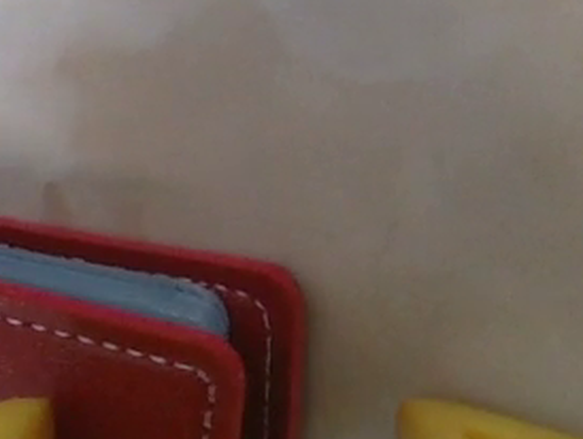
### If I'm looking through this camera, how far away is point (190, 88)?
9.8 cm

### Quick one: depth of point (518, 47)?
8.4 cm

### What is the distance between the camera and point (424, 186)?
9.0 cm

### In this picture, how far from the camera is point (394, 371)?
9.6 cm

### the camera and point (241, 346) more than 7 cm apart? (Y/N)
Y

### quick q: point (479, 237) under 18 cm from the cam? (Y/N)
Y

### Point (496, 374) to point (190, 88), how far?
4.6 cm

### What's the camera's distance to point (496, 374)?
9.2 cm

